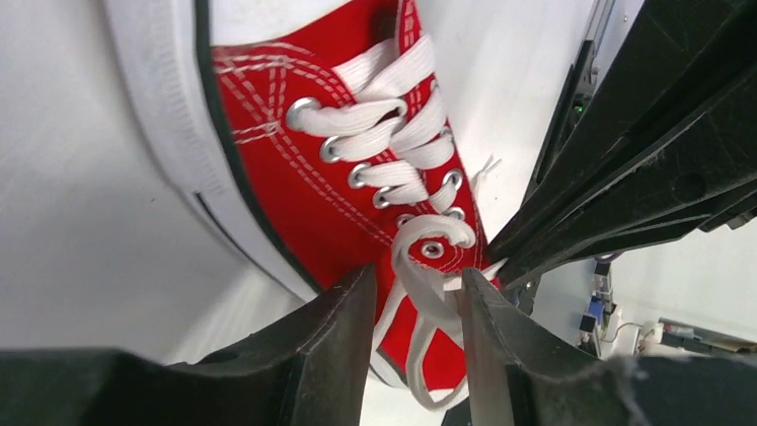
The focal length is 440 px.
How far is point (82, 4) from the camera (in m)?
0.098
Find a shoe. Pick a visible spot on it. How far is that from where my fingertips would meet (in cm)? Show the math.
Where the fingertips would meet: at (419, 273), depth ≈ 14.9 cm
Shoe: at (286, 92), depth ≈ 11.1 cm
Forward = object depth - fingertip depth = 11.1 - 14.9 = -3.8 cm
Right of the fingertips ≈ -3.3 cm
Down from the fingertips ≈ -5.0 cm
Distance = √(forward² + right² + down²) = √((-3.8)² + (-3.3)² + (-5.0)²) = 7.1 cm
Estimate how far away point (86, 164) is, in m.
0.105
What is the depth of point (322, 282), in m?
0.155
